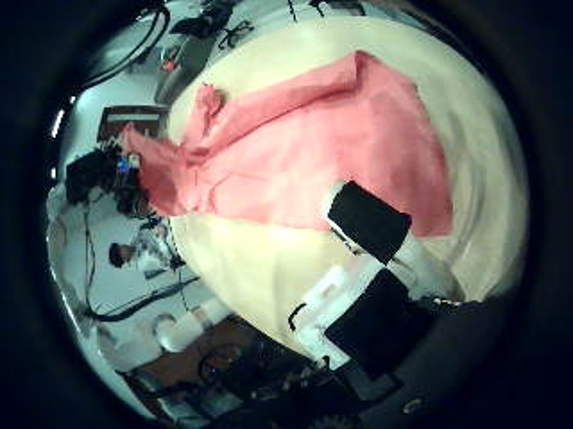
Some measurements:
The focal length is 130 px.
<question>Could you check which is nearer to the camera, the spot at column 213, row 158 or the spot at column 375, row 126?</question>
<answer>The spot at column 375, row 126</answer>
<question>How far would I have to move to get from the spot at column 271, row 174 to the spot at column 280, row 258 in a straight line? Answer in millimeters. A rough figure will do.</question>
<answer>135mm</answer>
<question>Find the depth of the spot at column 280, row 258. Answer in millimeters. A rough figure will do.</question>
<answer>217mm</answer>
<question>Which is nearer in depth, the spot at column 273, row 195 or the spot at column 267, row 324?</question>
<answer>The spot at column 273, row 195</answer>
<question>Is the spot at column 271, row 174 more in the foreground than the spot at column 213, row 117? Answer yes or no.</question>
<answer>Yes</answer>
